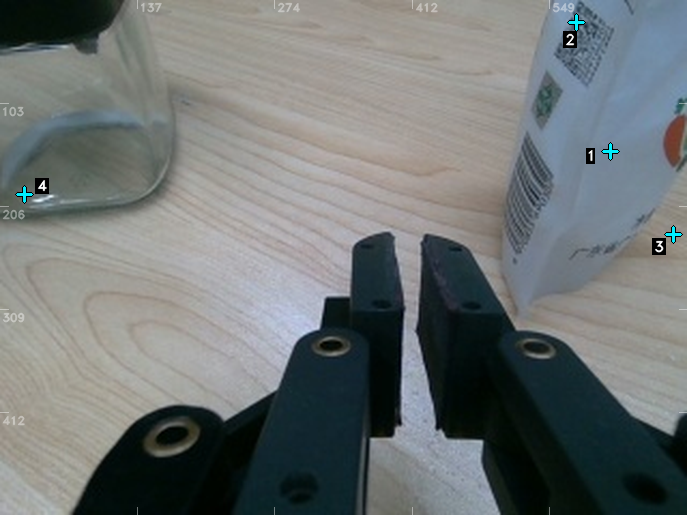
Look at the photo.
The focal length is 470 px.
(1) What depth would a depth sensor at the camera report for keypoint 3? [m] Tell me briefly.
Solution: Maybe 0.175 m.
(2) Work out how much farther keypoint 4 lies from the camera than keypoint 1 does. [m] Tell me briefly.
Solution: 0.064 m.
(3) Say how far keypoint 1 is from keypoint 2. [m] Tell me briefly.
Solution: roughly 0.035 m
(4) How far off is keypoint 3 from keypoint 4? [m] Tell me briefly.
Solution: My estimate is 0.246 m.
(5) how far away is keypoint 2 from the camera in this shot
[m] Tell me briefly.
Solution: It's 0.116 m away.
